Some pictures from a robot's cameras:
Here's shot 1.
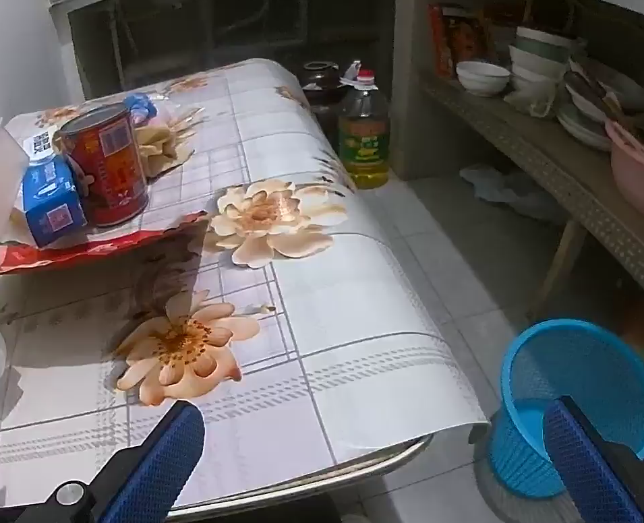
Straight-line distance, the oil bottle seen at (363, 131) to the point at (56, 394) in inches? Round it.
42
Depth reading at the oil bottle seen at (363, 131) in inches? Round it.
45
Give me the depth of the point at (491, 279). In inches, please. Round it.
37
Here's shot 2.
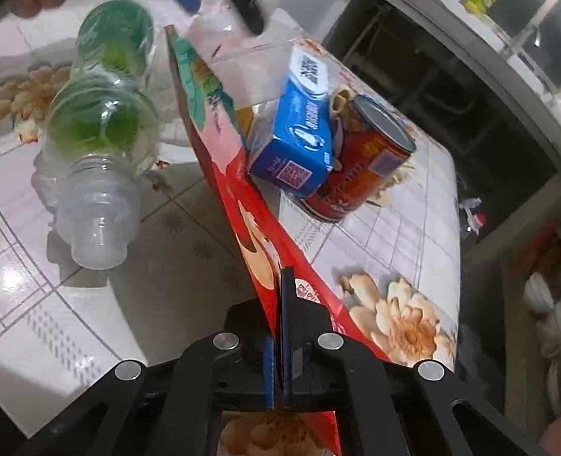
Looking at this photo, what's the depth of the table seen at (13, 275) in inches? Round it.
5
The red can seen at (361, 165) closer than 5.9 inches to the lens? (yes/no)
No
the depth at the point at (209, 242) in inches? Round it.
9
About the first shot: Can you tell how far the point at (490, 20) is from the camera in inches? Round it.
37
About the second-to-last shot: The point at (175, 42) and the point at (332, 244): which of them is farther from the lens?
point at (175, 42)
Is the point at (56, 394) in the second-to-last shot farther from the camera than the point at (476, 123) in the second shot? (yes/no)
No
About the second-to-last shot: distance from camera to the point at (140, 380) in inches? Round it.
10
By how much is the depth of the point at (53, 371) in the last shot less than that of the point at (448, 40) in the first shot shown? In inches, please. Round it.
32
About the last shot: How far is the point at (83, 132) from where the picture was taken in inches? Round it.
5
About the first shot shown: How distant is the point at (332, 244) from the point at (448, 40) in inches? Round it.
35
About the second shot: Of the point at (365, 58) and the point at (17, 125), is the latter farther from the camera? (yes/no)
No
